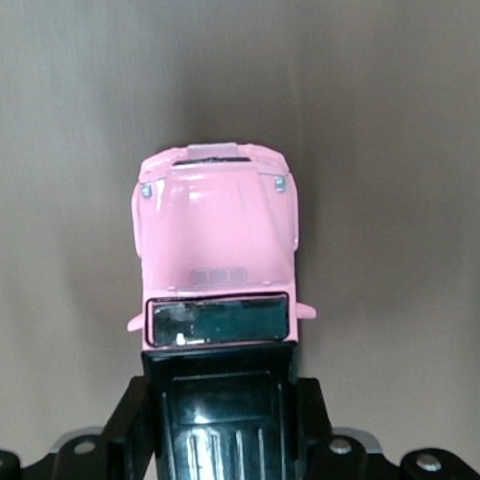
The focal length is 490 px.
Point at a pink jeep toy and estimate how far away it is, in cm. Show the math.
Pixel: (216, 220)
Opposite edges: (211, 145), (223, 343)
Apparent size = √((223 − 211)² + (343 − 145)²) = 198 px
Actual size ≈ 5.5 cm
Distance from the camera = focal length × actual size ÷ apparent size = 490 × 5.5 ÷ 198 = 13.6 cm
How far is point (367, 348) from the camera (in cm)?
19.3
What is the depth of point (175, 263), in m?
0.137
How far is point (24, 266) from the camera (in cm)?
17.3
